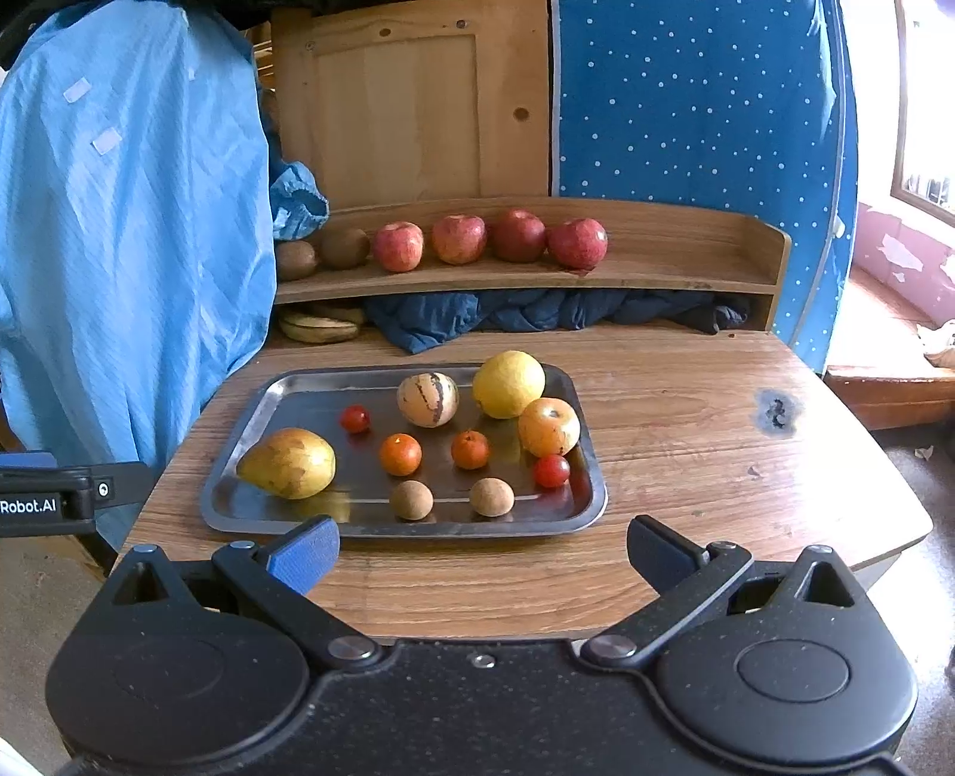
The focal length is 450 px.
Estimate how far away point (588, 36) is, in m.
0.39
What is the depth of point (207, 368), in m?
0.42
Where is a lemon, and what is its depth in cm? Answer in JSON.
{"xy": [508, 381], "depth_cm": 36.0}
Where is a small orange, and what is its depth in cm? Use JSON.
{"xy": [399, 453], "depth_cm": 32.6}
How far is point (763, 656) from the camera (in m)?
0.05
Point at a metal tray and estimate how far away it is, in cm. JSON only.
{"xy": [310, 400], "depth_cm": 41.7}
